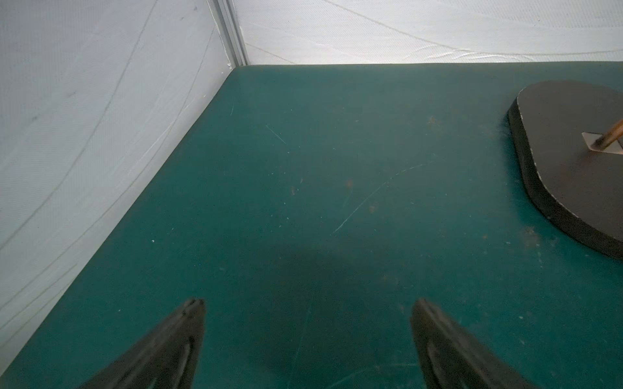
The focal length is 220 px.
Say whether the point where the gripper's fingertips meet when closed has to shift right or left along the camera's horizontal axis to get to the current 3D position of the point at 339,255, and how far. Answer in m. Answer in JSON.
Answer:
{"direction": "right", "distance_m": 0.027}

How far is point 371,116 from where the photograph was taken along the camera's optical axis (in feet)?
0.984

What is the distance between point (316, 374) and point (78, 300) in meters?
0.225

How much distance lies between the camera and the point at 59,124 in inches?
8.45

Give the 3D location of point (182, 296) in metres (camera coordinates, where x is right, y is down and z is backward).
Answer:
(-0.110, 0.086, -0.188)

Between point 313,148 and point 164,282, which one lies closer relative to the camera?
point 164,282

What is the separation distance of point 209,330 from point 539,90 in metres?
0.423

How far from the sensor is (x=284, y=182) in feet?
0.821

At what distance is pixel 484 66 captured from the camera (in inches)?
13.23

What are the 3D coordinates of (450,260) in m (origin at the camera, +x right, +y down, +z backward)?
(0.117, 0.054, -0.179)

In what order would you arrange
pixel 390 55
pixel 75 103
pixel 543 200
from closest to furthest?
pixel 543 200, pixel 75 103, pixel 390 55

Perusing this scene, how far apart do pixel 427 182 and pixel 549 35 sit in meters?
0.285

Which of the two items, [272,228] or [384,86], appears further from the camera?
[384,86]

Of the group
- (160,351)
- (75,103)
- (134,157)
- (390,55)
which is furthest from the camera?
(390,55)

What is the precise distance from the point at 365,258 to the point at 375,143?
13.9 cm

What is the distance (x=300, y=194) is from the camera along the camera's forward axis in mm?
237

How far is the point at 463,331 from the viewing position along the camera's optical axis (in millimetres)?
72

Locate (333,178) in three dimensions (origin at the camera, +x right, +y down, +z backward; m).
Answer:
(0.027, -0.012, -0.244)

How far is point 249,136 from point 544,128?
338mm

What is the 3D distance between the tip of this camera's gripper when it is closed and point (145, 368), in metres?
0.058

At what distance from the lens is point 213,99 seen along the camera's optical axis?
0.383 m

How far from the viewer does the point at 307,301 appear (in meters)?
0.174

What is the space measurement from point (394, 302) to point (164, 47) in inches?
16.47

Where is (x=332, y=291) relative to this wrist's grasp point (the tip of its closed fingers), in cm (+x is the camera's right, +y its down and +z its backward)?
(1.9, 2.7, -8.1)

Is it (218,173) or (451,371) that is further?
(218,173)

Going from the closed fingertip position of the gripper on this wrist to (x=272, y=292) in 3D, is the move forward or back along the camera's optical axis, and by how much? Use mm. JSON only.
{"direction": "forward", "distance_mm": 86}

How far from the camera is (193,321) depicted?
0.298 feet
